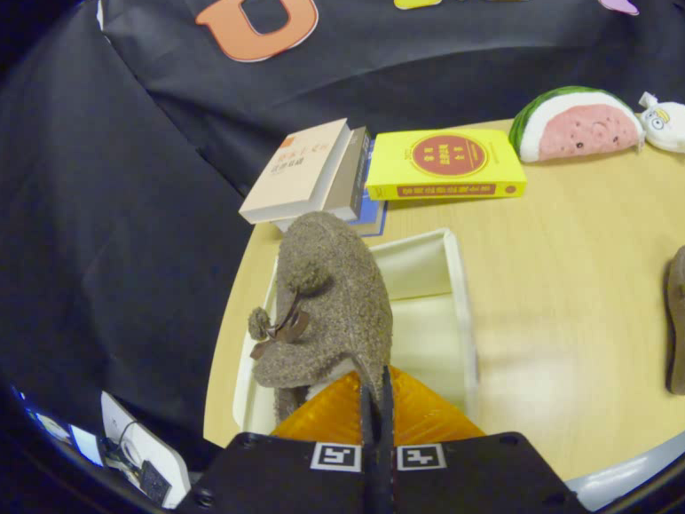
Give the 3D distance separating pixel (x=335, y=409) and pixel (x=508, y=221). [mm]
approx. 415 mm
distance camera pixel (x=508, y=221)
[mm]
approx. 392 mm
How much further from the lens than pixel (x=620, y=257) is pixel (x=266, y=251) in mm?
approx. 323 mm
